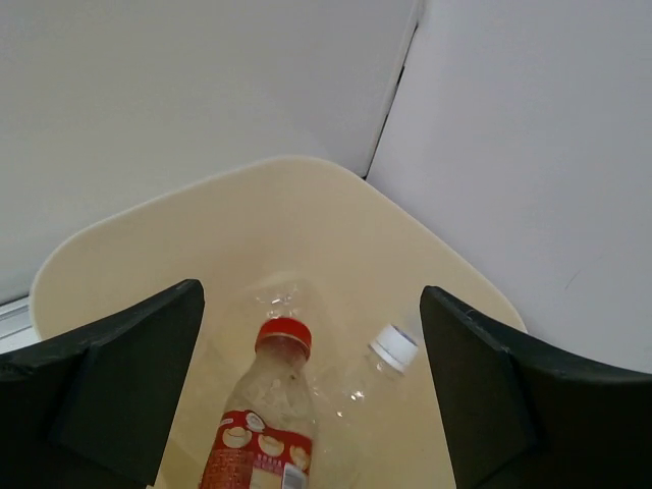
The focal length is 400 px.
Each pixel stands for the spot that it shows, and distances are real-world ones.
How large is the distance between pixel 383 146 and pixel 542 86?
27.0cm

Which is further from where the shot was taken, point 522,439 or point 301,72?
point 301,72

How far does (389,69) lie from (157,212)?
18.25 inches

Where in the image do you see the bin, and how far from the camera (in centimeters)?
(153, 219), 22.5 centimeters

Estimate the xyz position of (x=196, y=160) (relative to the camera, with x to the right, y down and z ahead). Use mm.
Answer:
(-156, -105, 480)

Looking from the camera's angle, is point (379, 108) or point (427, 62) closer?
point (427, 62)

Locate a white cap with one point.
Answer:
(387, 357)

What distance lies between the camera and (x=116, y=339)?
3.57 inches

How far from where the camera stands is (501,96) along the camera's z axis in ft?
1.575

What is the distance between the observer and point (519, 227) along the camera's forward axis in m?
0.521

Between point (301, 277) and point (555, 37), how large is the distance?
366mm

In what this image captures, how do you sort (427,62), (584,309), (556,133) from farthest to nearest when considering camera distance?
(427,62)
(584,309)
(556,133)

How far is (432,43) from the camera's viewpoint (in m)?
0.529

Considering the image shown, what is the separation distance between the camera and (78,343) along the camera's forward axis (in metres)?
0.086

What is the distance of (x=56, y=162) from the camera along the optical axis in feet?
1.235

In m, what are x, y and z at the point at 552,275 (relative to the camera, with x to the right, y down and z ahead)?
(0.288, 0.035, 0.504)

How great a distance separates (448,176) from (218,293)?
405 mm

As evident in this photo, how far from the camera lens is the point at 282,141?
547 millimetres

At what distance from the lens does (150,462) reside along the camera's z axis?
0.356 ft
